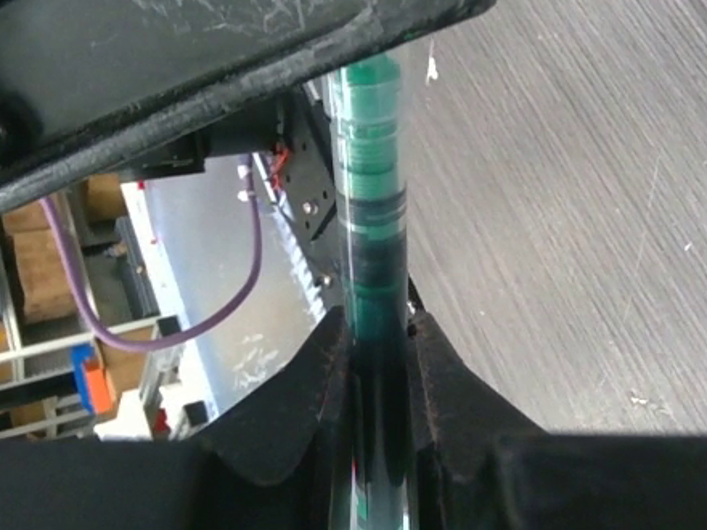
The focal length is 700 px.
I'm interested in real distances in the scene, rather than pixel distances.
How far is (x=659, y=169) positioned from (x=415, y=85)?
0.519ft

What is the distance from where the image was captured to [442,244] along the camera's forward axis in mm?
380

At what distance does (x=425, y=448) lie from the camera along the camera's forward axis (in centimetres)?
7.7

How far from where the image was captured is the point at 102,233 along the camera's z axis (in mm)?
4328

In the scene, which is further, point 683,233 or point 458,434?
point 683,233

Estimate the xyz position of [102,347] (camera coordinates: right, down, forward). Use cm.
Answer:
(-128.9, 42.3, 367.8)

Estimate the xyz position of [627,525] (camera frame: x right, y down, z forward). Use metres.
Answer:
(0.012, 0.012, 0.031)

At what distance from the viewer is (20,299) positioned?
372.6 cm

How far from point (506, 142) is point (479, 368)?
0.412ft

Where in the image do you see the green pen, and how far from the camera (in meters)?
(373, 180), 0.092 meters

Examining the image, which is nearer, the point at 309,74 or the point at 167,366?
the point at 309,74

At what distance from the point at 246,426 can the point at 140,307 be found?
423.7 cm

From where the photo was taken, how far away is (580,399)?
0.311 m

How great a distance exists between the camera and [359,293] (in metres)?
0.105

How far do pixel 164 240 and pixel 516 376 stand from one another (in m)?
0.631

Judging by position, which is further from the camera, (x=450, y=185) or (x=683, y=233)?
(x=450, y=185)

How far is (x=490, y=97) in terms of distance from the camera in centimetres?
32.3

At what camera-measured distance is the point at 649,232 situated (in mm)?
260
